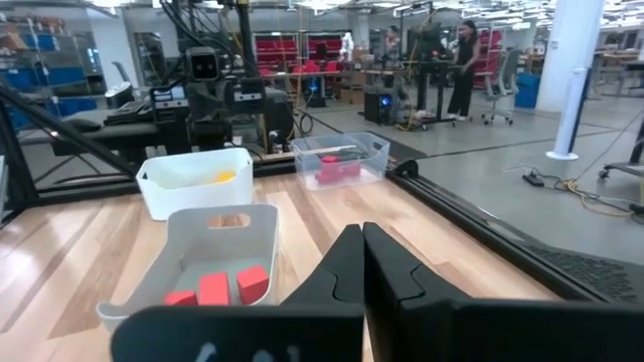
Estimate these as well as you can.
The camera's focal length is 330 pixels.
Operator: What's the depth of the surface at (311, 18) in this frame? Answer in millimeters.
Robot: 4675
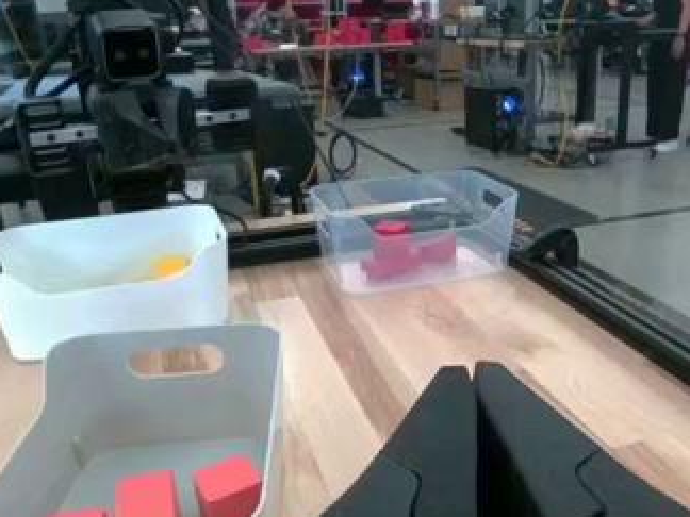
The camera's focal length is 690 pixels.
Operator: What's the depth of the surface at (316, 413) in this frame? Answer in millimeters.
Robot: 475
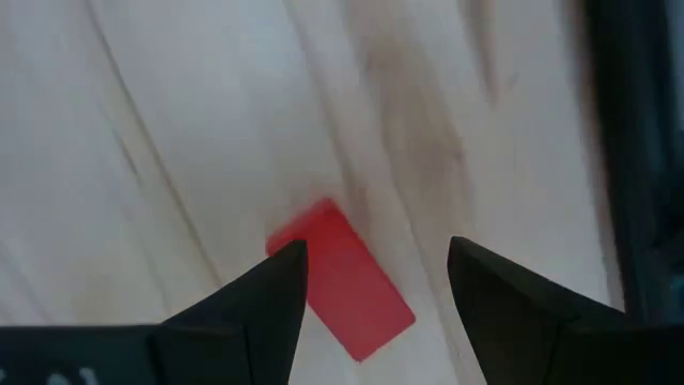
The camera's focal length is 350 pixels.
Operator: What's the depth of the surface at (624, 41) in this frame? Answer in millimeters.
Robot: 135
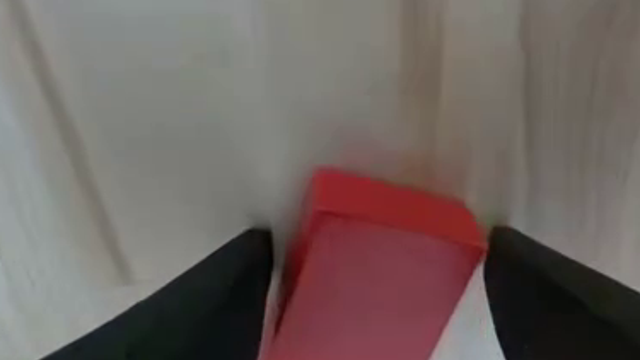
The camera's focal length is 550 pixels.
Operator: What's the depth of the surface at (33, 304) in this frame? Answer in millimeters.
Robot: 94
